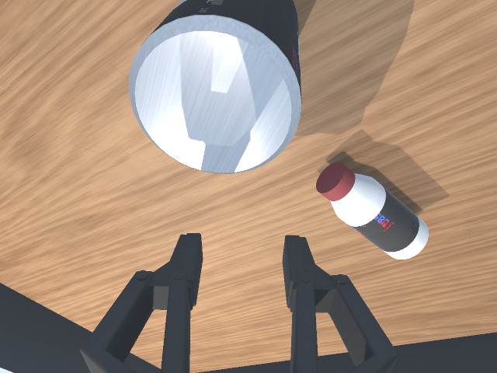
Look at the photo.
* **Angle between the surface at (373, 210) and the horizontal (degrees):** 31
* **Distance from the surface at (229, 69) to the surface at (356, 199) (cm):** 17.4
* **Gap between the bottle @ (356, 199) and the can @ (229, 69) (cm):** 8.9
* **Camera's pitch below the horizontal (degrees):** 47
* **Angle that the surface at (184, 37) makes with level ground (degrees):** 1
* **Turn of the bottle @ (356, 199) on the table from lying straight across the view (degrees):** 40
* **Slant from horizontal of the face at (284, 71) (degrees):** 44
